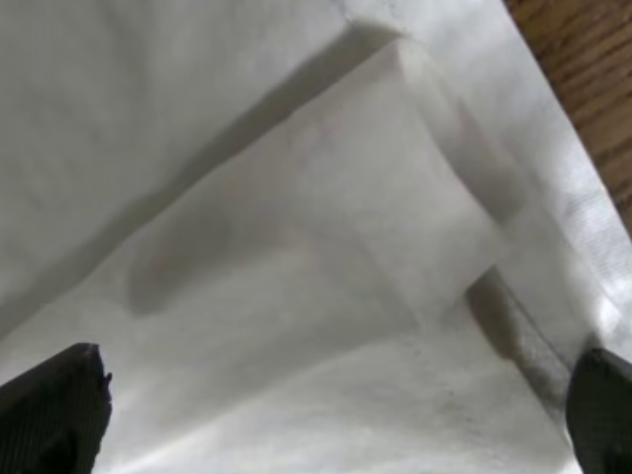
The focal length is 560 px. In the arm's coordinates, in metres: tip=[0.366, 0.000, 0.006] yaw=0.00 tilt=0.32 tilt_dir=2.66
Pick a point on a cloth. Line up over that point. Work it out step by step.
Cloth: pixel (76, 24)
Spot straight below the gripper: (356, 333)
Error right in the picture ≈ -0.057 m
Error up in the picture ≈ 0.056 m
Picture right, in the arm's axes = (cos(yaw), sin(yaw)) = (cos(0.00), sin(0.00)) = (1.000, 0.000)
Picture up, in the arm's axes = (-sin(yaw), cos(yaw)) = (0.000, 1.000)
Move = error right × picture right + error up × picture up = -0.057 × (1.000, 0.000) + 0.056 × (0.000, 1.000) = (-0.057, 0.056) m
Goal = tip + move = (0.366, 0.000) + (-0.057, 0.056) = (0.309, 0.056) m
Distance to move = √((-0.057)² + 0.056²) = 0.080 m
Lined up before the move (within 0.02 m)? 0.080 ≥ 0.02, so no
